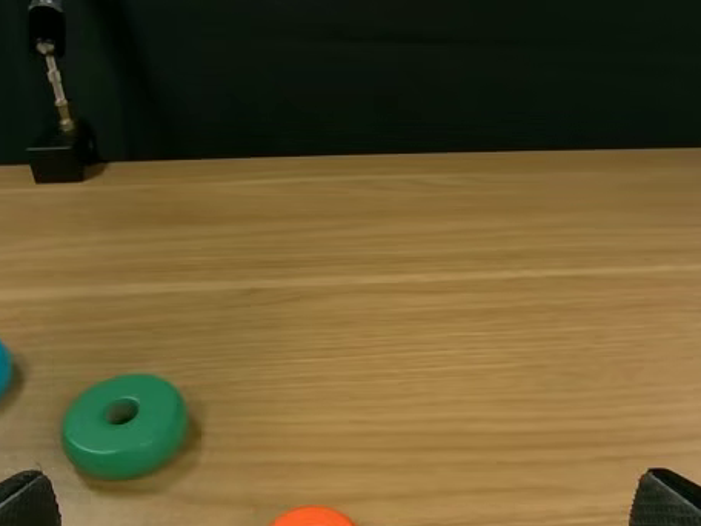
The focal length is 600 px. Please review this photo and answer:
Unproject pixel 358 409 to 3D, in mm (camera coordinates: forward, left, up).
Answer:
(311, -4, -77)

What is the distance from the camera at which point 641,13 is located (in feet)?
2.071

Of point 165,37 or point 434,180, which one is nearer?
point 434,180

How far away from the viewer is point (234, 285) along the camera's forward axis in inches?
16.22

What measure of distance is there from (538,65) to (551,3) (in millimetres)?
61

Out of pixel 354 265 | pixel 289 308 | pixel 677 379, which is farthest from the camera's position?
pixel 354 265

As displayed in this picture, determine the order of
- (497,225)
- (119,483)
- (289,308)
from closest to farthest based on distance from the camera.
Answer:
(119,483) → (289,308) → (497,225)

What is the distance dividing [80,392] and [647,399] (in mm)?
307

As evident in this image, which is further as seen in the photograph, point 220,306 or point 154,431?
point 220,306

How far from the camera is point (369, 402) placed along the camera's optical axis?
316 mm

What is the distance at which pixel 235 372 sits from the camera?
33.5cm

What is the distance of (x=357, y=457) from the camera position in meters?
0.284

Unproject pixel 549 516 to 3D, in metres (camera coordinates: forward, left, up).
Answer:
(0.257, -0.087, -0.111)

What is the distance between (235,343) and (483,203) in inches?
10.46

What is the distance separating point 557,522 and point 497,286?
184 mm

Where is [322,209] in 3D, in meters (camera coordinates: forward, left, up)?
(0.508, 0.024, 0.045)

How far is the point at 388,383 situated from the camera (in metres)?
0.328

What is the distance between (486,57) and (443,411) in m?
0.464

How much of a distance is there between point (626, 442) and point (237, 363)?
20.9 centimetres

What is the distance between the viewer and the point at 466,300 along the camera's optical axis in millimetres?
396

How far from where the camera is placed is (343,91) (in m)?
0.667

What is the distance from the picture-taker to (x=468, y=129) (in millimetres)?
690

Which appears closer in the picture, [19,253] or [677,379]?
[677,379]
